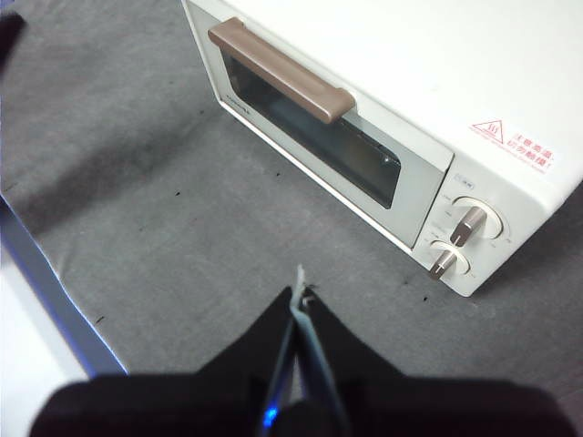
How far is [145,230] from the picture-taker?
46.6cm

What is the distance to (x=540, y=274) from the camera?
41.6 cm

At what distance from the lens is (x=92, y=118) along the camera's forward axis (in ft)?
1.79

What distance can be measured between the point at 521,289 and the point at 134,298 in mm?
393

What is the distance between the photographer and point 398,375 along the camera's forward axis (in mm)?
82

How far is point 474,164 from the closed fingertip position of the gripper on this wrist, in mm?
168

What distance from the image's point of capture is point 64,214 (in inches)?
18.97

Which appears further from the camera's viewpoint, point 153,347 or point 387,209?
point 153,347

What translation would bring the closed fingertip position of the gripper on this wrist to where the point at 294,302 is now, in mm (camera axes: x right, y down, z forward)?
(-1, -2, -20)

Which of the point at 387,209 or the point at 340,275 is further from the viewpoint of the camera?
the point at 340,275

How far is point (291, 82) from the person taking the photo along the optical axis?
11.71 inches

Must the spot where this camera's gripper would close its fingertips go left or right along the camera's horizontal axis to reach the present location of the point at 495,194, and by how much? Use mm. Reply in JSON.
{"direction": "right", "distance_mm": 121}

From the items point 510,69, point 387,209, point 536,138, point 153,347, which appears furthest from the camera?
point 153,347

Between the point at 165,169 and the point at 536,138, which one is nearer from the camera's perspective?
the point at 536,138

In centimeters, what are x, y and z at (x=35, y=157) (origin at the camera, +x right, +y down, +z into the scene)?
(-33.2, -7.5, 52.2)

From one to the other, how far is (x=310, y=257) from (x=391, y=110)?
0.21m

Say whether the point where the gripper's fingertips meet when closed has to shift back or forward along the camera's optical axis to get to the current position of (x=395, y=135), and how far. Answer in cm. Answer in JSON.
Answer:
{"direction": "forward", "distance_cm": 15.2}

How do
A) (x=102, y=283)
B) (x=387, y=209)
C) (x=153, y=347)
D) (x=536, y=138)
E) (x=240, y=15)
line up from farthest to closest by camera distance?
(x=102, y=283) > (x=153, y=347) > (x=387, y=209) > (x=240, y=15) > (x=536, y=138)

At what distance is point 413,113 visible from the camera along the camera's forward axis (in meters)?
0.26

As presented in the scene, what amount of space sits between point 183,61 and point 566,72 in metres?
0.48

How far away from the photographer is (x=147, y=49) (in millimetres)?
599

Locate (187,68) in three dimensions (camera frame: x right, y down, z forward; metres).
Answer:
(-0.156, -0.208, 0.577)

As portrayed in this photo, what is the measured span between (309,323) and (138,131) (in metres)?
0.50

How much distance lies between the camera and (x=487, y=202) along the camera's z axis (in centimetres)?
26.3

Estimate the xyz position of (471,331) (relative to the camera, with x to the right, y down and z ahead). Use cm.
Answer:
(16.5, 11.0, 39.5)

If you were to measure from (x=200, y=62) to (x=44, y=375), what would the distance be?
42.8cm

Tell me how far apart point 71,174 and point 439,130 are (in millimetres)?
445
